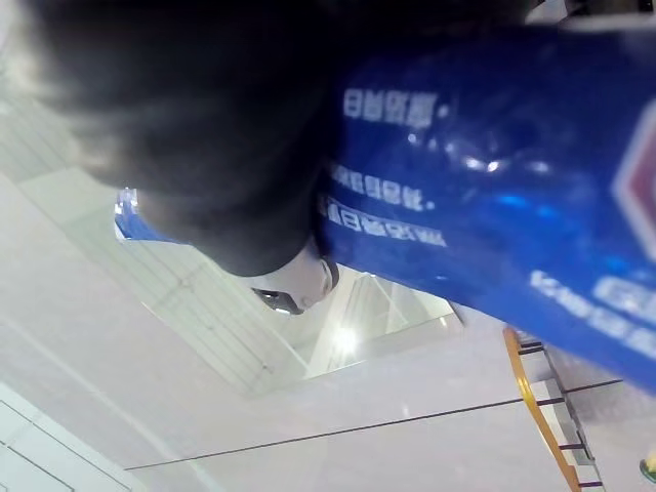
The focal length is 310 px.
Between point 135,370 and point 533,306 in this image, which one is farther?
point 135,370

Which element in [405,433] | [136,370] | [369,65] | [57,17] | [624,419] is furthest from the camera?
[136,370]

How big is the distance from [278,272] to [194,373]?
2.884 ft

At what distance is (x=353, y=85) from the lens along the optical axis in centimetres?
6.2

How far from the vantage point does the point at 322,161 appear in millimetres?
75

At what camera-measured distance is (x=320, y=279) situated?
105 millimetres

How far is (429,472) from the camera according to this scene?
0.78 metres

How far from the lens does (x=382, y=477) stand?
85.1cm

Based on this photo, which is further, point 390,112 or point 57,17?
point 390,112

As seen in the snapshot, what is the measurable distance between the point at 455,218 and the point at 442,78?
26 millimetres

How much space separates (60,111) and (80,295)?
0.97 metres

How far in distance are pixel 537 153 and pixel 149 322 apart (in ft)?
2.92

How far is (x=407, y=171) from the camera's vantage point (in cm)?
6.4

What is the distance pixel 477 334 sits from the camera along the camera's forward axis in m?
0.55

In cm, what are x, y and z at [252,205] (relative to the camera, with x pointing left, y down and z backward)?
(1.5, -1.2, -7.0)

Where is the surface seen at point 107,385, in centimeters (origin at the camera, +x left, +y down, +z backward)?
(69.4, 41.8, -100.7)

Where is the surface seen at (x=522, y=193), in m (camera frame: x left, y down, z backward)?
(-0.034, -0.011, -0.052)

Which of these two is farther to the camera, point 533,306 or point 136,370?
point 136,370

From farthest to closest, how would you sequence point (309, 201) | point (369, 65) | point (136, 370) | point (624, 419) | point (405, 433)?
point (136, 370) > point (405, 433) > point (624, 419) > point (309, 201) > point (369, 65)

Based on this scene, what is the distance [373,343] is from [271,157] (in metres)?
0.61

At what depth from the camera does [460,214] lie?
0.06 metres

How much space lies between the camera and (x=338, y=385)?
0.72 m

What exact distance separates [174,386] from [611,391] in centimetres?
101.7
